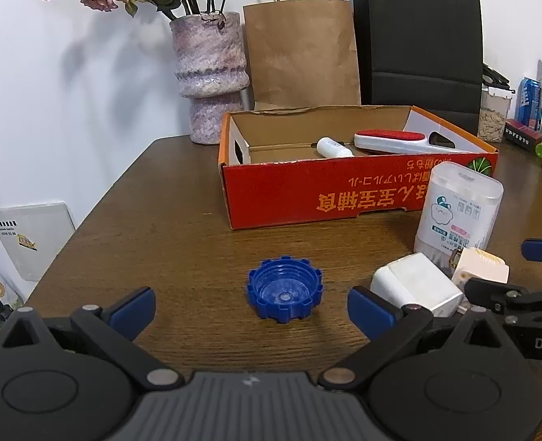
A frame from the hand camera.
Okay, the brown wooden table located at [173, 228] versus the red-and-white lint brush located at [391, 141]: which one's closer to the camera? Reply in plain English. The brown wooden table is nearer the lens.
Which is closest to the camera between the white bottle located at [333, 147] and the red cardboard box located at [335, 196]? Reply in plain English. The red cardboard box, it seems.
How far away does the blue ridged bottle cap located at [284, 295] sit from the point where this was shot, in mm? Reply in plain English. Looks like 210 mm.
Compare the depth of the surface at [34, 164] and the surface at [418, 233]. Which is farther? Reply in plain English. The surface at [34, 164], by depth.
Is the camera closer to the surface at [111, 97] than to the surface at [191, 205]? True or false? False.
